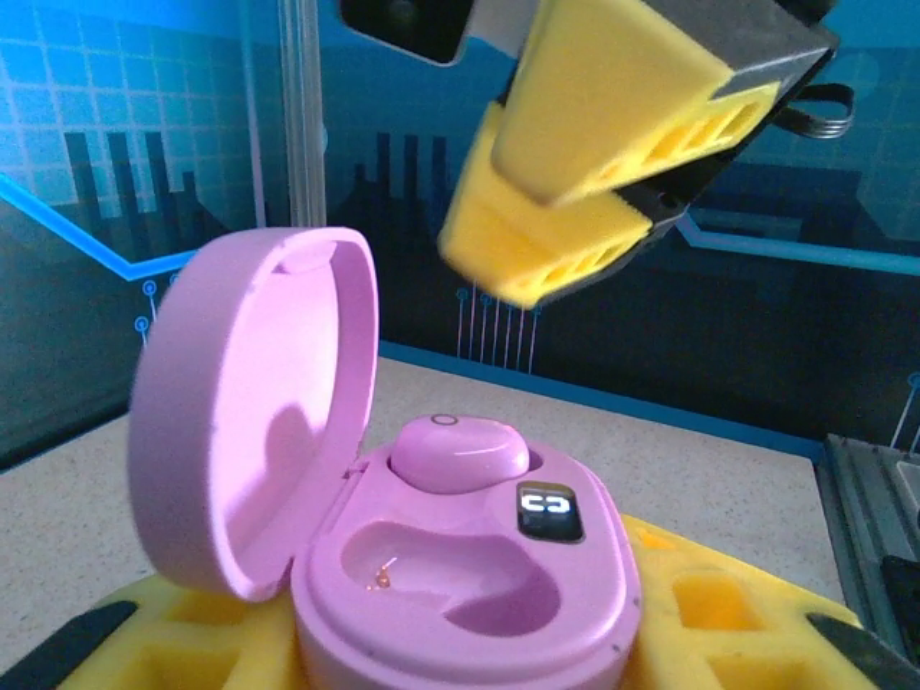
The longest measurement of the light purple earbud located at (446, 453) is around 2 cm.
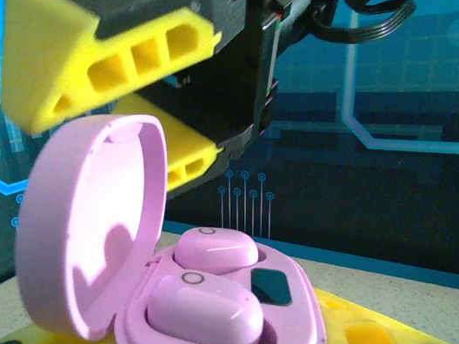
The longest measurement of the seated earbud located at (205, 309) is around 2 cm.
